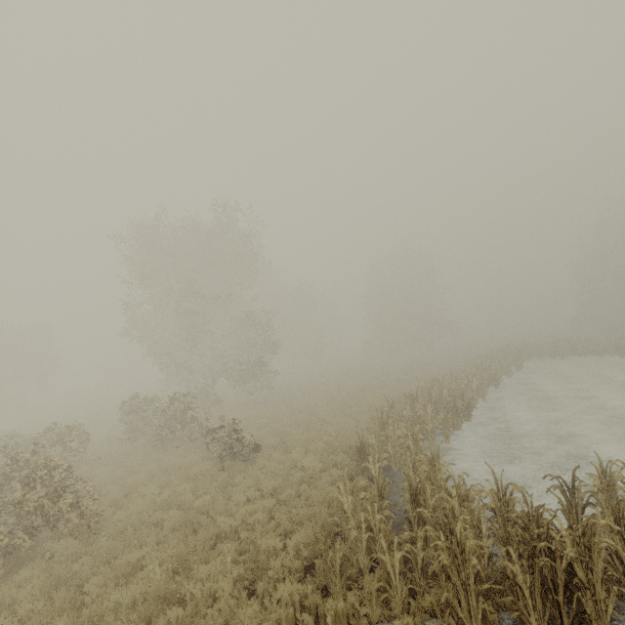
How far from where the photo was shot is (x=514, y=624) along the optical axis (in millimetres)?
4727

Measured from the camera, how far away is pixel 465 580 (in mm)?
4879

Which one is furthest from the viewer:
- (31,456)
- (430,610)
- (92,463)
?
(92,463)

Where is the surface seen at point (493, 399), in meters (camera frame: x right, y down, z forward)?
(11.40, 5.50, 19.67)

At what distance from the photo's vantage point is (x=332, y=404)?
69.2ft

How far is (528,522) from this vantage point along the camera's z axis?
591 cm

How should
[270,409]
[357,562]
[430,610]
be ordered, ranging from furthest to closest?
[270,409] > [357,562] > [430,610]

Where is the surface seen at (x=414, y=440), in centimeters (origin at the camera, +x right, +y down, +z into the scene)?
(353, 444, 1081)

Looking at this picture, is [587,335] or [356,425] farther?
[587,335]

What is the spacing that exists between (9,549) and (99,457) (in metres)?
7.79

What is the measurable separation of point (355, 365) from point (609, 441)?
1286 inches

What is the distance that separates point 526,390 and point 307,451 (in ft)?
54.8

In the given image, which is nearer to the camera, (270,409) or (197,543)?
(197,543)

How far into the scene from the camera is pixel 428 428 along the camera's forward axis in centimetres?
1348

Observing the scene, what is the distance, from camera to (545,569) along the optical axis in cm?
449

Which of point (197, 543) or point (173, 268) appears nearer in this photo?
point (197, 543)

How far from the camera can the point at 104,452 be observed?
17141 millimetres

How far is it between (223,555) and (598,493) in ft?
28.5

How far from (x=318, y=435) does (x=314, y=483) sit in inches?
199

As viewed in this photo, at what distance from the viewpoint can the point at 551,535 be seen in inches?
187

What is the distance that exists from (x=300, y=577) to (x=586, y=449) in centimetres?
1155
